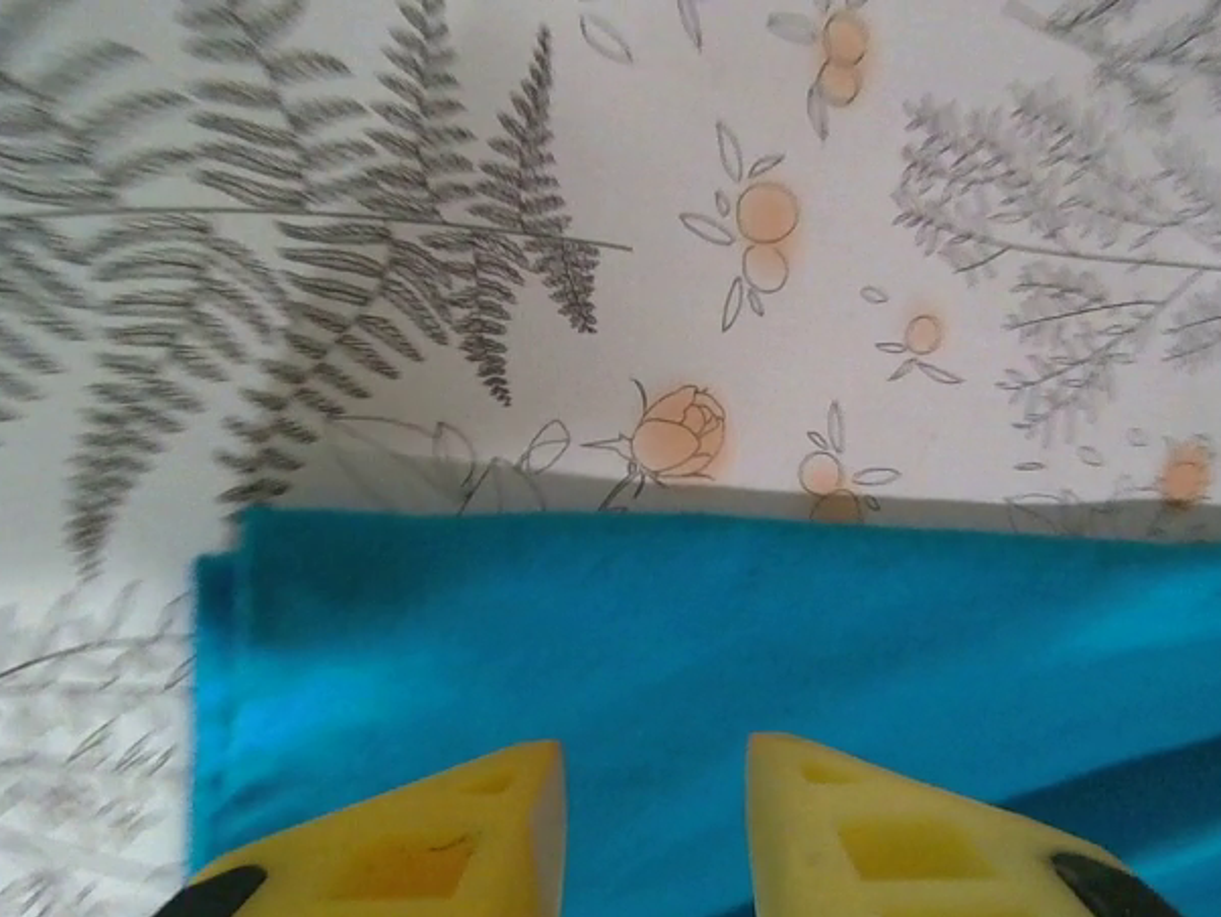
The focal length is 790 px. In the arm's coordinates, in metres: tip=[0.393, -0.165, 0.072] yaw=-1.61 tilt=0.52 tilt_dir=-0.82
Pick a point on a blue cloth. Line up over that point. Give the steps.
Blue cloth: at (1084, 684)
Going straight down, the gripper lands at: (555, 668)
Gap right in the picture ≈ 0.126 m
Gap up in the picture ≈ -0.020 m
Picture right, in the arm's axes = (cos(yaw), sin(yaw)) = (cos(-1.61), sin(-1.61)) = (-0.039, -0.999)
Picture up, in the arm's axes = (-sin(yaw), cos(yaw)) = (0.999, -0.039)
Move = gap right × picture right + gap up × picture up = 0.126 × (-0.039, -0.999) + (-0.020) × (0.999, -0.039) = (-0.025, -0.125) m
New position = tip + move = (0.393, -0.165) + (-0.025, -0.125) = (0.368, -0.290) m
Length of the move = √((-0.025)² + (-0.125)²) = 0.127 m
Lined up before moving (within 0.02 m)? 0.127 ≥ 0.02, so no
